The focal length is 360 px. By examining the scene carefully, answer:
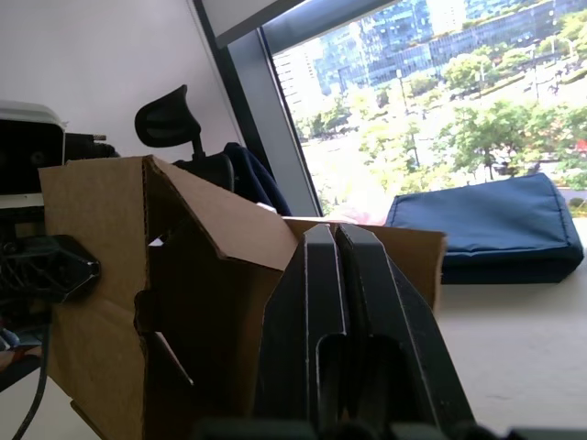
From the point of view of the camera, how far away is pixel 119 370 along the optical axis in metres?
0.119

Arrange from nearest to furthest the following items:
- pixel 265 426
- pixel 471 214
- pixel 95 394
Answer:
1. pixel 265 426
2. pixel 95 394
3. pixel 471 214

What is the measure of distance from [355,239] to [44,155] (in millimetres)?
175

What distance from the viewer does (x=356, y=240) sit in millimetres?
80

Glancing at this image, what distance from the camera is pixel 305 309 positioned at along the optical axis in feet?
0.208

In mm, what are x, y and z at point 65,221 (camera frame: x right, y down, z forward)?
(-90, 1, 143)

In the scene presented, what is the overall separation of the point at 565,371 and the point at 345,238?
295mm

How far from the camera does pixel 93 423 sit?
13.1 cm

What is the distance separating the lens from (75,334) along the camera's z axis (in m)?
0.142

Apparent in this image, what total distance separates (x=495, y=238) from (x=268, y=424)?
399 mm

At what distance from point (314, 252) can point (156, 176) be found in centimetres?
5.7

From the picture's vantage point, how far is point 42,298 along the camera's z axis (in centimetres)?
14.2

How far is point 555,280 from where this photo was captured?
0.360m

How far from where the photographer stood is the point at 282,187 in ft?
3.321

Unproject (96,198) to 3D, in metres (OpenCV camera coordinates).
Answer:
(-0.066, -0.007, 0.122)

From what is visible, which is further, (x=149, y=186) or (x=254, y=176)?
(x=254, y=176)

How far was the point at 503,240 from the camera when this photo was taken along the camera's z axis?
14.82 inches

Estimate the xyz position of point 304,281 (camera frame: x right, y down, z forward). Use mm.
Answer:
(3, 12, 69)

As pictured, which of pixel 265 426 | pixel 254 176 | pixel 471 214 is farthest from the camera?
pixel 254 176

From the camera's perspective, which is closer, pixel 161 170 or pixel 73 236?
pixel 161 170

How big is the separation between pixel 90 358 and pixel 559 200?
46.8cm

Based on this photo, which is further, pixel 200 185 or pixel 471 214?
pixel 471 214

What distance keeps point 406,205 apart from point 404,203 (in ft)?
0.034
